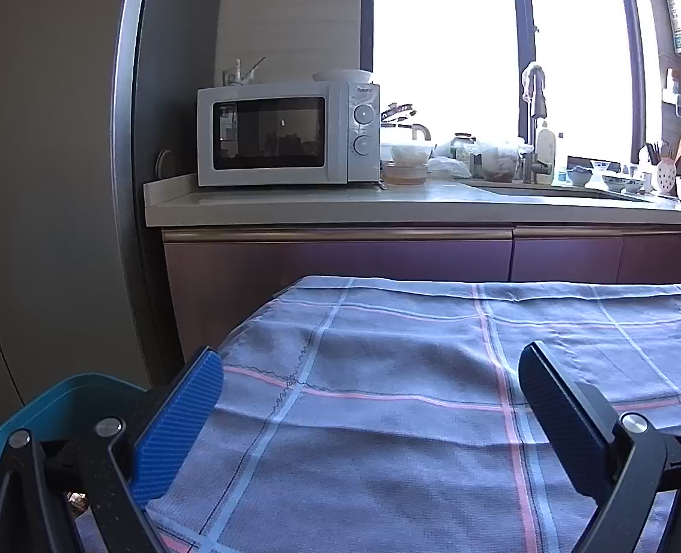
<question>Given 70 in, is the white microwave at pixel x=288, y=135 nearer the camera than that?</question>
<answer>Yes</answer>
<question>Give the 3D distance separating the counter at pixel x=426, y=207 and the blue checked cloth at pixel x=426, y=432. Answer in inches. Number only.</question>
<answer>20.5</answer>
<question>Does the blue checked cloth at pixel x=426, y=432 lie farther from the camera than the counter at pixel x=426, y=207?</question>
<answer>No</answer>
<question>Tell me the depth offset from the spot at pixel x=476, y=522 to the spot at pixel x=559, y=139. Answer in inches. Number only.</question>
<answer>38.9</answer>
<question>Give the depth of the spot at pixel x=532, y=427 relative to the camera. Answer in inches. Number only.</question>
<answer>8.7</answer>
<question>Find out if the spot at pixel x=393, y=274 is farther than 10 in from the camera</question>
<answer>Yes</answer>
